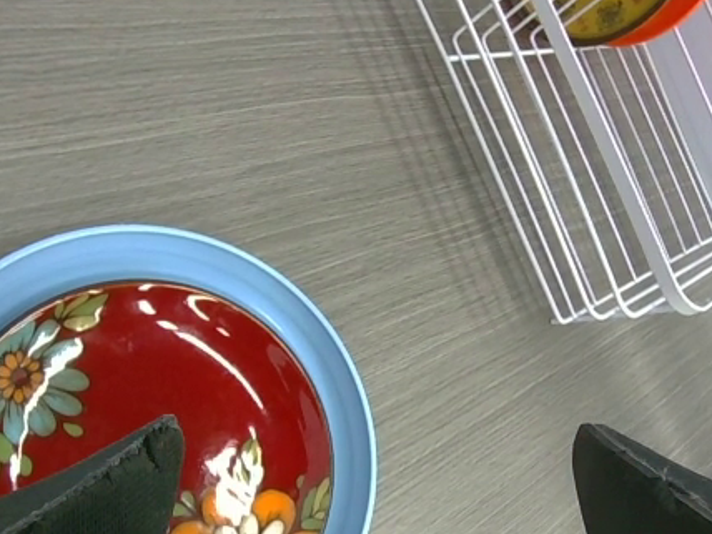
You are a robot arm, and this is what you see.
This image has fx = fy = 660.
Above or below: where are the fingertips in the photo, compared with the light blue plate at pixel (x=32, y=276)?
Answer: below
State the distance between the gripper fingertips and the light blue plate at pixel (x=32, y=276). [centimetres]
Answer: 18.4 cm
